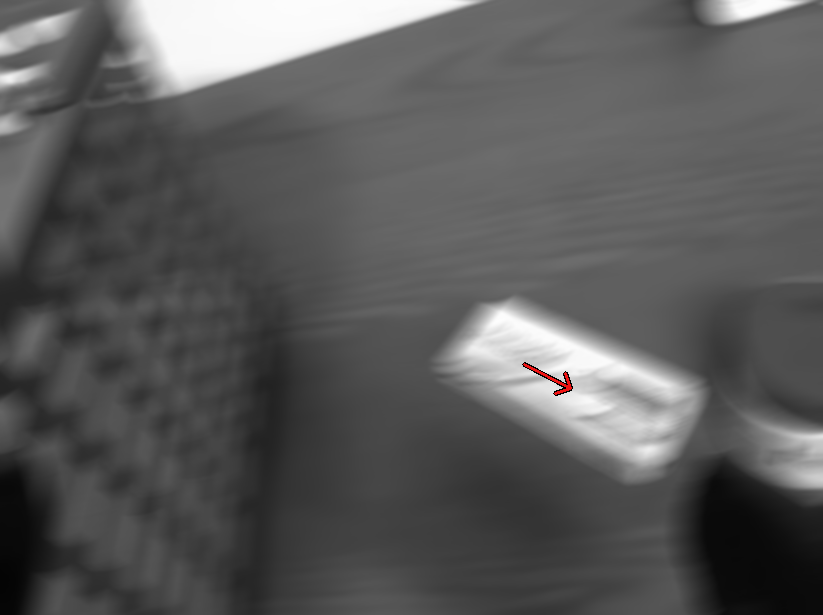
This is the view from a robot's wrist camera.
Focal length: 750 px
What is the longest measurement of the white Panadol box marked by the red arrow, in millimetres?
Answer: 123 mm
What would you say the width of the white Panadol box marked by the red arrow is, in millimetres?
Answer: 54 mm
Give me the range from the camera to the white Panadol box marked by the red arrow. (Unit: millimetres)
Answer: 391 mm
